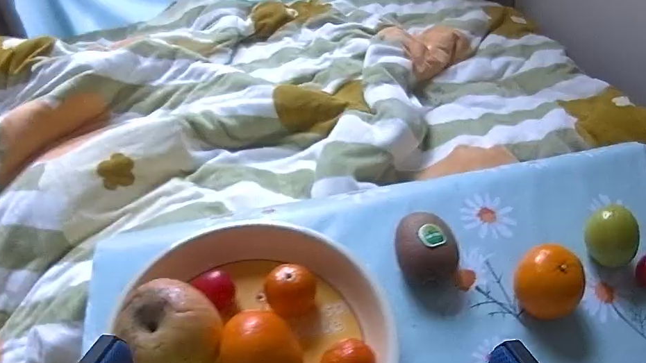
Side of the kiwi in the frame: right.
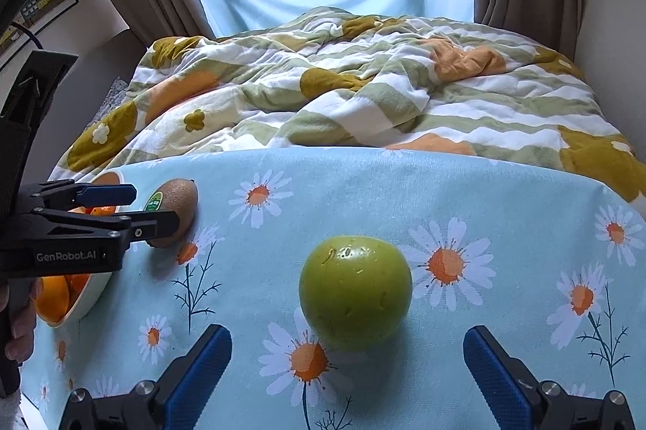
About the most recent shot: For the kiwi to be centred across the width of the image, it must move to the right.
